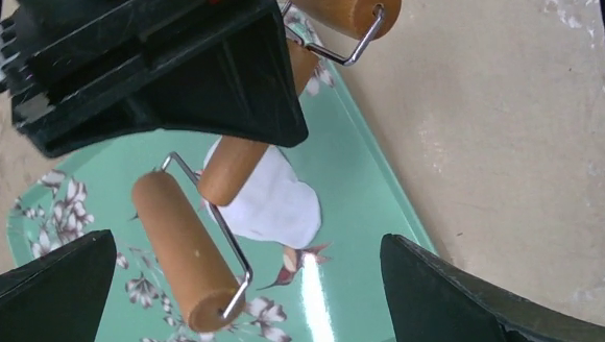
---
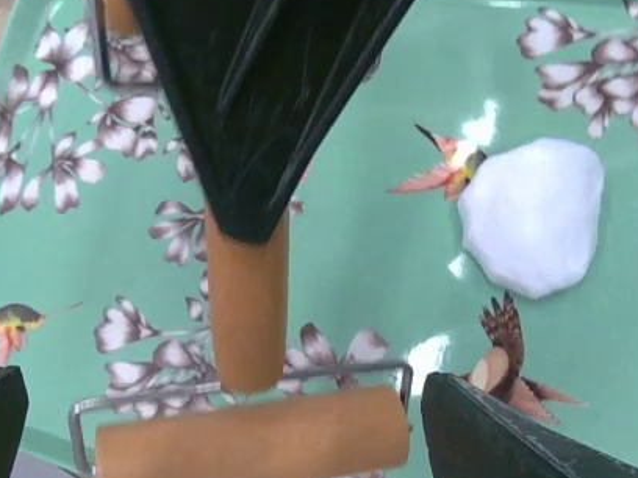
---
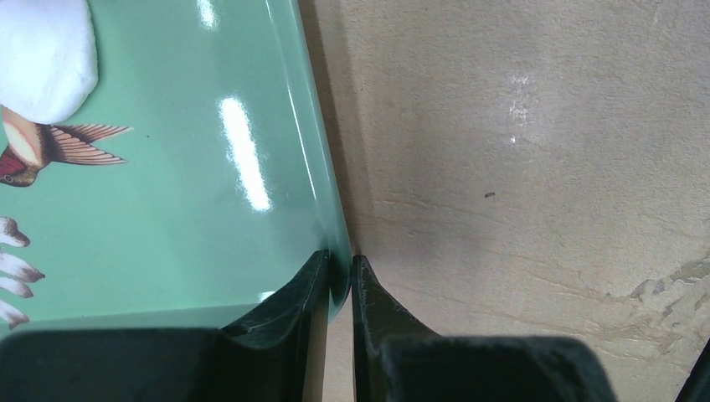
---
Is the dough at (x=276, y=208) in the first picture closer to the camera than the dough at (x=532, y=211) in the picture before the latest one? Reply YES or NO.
NO.
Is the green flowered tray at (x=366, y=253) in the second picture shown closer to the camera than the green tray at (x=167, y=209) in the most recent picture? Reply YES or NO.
NO.
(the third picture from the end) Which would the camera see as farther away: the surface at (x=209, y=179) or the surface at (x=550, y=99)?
The surface at (x=550, y=99).
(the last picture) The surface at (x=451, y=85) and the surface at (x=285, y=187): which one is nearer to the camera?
The surface at (x=451, y=85).
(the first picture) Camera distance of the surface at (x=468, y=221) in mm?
341 millimetres.
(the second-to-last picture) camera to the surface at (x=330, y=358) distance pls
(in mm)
335 millimetres.
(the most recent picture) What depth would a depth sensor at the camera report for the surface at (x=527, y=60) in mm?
114 millimetres.
